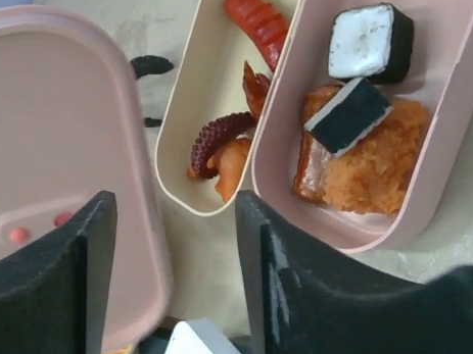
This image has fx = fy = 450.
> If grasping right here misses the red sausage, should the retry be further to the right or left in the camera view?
right
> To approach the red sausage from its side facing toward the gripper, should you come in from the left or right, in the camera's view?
left
